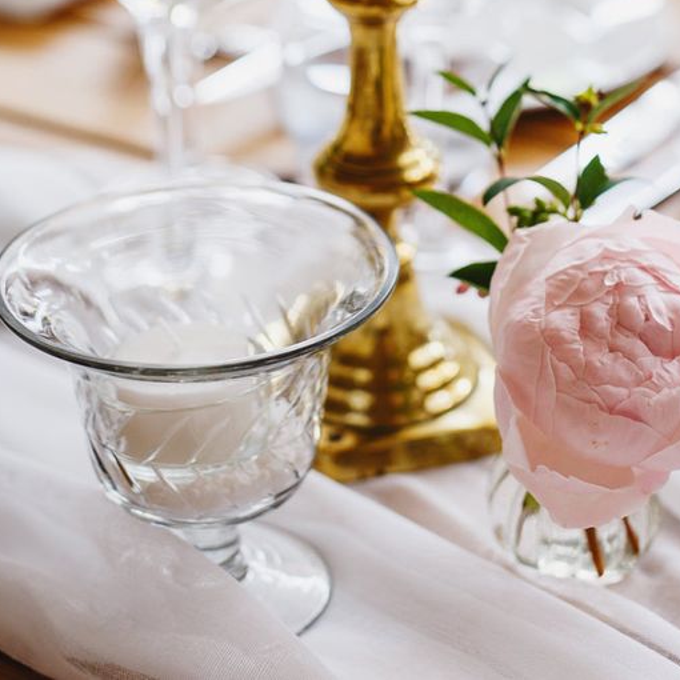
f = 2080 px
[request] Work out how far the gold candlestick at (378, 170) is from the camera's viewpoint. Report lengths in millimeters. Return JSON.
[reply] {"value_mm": 583}
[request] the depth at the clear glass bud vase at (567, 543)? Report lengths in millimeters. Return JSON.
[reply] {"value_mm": 556}
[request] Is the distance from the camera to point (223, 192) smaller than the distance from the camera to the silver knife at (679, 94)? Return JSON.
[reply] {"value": true}
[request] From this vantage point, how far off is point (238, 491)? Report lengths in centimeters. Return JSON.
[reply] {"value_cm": 52.6}
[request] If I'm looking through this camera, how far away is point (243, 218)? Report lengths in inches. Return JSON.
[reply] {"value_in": 22.5}
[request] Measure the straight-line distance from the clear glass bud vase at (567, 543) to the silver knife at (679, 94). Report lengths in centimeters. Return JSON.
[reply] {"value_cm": 25.4}
